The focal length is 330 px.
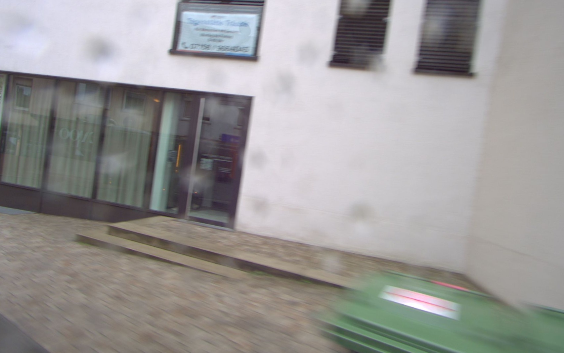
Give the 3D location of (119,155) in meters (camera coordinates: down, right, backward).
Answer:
(-0.49, -4.00, -7.93)

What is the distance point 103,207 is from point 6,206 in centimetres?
280

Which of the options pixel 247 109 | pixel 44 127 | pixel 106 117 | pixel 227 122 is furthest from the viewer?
pixel 227 122

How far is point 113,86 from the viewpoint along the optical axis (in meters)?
7.76

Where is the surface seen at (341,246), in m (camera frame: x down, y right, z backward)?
(1.32, 1.15, -6.38)

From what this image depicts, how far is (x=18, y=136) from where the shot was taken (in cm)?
842

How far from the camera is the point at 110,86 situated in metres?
7.71

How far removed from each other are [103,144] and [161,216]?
2208 millimetres

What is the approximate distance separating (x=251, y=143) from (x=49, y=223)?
15.1 feet

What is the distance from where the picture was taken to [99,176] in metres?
7.58

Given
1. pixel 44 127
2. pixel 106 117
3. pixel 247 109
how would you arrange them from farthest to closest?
pixel 44 127 > pixel 106 117 > pixel 247 109

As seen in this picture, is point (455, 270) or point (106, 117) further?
point (106, 117)

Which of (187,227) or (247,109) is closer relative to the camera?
(187,227)

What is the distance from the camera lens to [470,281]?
5660 mm

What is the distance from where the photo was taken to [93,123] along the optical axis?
8054mm

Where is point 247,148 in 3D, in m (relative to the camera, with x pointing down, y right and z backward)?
(-0.55, -0.73, -6.81)

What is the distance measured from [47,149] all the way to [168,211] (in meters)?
3.17

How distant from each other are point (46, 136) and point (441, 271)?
9643 mm

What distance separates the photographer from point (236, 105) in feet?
22.8

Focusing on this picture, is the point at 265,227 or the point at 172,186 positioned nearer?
the point at 265,227

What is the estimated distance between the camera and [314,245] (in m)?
6.51

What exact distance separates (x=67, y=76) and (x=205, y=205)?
5.06 meters

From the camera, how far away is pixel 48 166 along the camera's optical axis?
784 cm
